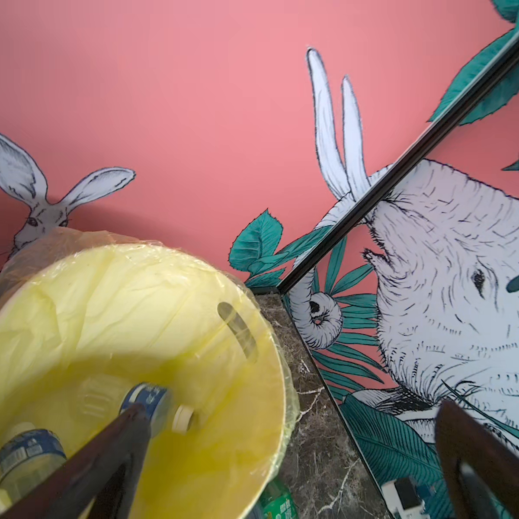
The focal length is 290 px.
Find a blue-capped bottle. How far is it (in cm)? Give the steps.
Location: (109, 393)
Endpoints: (77, 398), (192, 413)
Size in pixels = √((192 − 77)² + (413 − 398)²) = 116 px
Real size ≈ 16.1 cm
Distance from the camera = focal length × real size ÷ size in pixels = 290 × 16.1 ÷ 116 = 40.2 cm
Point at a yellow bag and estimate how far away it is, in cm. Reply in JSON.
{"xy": [109, 303], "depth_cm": 35.1}
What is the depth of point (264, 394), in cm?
34.2
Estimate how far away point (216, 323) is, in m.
0.402
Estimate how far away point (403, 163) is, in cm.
74.6
